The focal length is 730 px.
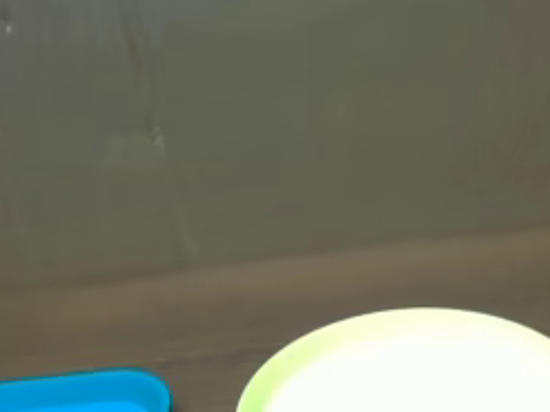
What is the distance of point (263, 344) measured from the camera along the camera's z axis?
1.646ft

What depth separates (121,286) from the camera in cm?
64.0

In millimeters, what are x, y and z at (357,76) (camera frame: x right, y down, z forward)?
(66, -102, 587)

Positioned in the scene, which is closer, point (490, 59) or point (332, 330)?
point (332, 330)

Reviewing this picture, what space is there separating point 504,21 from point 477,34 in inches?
0.85

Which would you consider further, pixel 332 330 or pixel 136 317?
pixel 136 317

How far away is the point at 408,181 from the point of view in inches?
24.04

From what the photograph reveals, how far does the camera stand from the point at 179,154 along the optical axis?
2.049 feet

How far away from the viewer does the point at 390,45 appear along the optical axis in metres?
0.57

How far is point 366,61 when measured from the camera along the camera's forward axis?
1.909ft

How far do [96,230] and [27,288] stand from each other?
9.2 cm

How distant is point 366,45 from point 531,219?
7.99 inches

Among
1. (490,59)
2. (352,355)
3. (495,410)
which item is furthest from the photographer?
(490,59)

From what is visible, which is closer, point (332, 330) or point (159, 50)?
point (332, 330)

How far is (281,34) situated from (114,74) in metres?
0.14

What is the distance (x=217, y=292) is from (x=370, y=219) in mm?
147

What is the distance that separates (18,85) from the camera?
62.0 cm

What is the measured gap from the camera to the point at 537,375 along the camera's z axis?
0.37 m

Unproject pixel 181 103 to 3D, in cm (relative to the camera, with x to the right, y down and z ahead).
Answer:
(-7.6, -8.3, 61.0)

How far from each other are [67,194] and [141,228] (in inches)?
2.76

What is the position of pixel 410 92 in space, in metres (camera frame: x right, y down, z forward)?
(0.109, -0.090, 0.586)

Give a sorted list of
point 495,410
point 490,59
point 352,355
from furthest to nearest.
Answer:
point 490,59
point 352,355
point 495,410

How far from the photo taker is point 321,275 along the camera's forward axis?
593mm
